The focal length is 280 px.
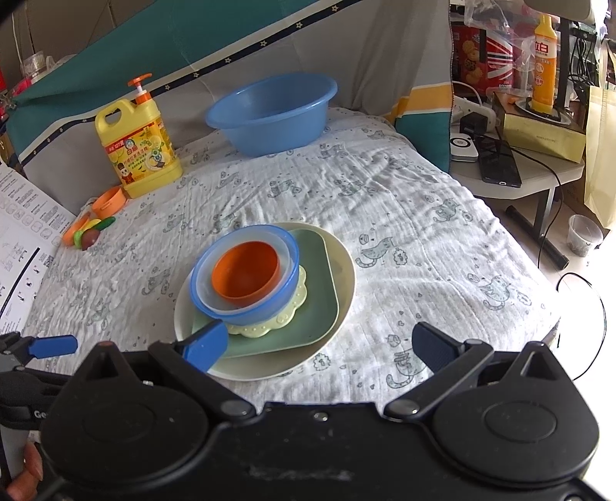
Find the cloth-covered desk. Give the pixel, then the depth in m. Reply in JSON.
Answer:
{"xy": [404, 215], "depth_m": 0.335}

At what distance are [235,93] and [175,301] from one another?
51.4cm

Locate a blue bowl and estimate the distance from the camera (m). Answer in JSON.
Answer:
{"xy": [246, 304], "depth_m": 0.229}

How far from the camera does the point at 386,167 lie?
0.424m

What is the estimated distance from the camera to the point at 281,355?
0.221 m

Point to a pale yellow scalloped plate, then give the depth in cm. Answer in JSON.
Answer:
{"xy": [287, 314], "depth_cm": 24.8}

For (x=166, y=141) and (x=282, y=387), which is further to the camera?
(x=166, y=141)

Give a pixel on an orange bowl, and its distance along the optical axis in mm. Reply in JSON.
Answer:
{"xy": [246, 274], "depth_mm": 267}

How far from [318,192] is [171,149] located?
38.0 cm

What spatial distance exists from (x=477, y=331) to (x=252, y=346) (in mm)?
194

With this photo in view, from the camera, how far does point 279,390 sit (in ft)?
0.654

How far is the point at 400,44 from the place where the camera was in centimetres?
51.5

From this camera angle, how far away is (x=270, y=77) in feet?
1.950

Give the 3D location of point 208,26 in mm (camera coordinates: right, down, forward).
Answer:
(-244, -500, 445)

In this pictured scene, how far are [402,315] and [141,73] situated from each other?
2.528 feet

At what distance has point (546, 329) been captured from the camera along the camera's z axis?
19.1 centimetres

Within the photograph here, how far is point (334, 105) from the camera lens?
25.62 inches

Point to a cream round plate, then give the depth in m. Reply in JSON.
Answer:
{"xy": [344, 285], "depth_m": 0.251}

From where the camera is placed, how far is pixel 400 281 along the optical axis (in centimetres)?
26.1

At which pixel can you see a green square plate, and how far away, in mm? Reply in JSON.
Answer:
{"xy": [319, 308], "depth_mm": 245}

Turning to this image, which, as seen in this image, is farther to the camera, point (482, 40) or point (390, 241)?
point (482, 40)

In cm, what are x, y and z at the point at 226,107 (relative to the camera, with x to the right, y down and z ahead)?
(-21.0, -33.2, 56.6)

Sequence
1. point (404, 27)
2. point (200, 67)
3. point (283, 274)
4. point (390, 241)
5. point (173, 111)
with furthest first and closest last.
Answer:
point (173, 111), point (200, 67), point (404, 27), point (390, 241), point (283, 274)
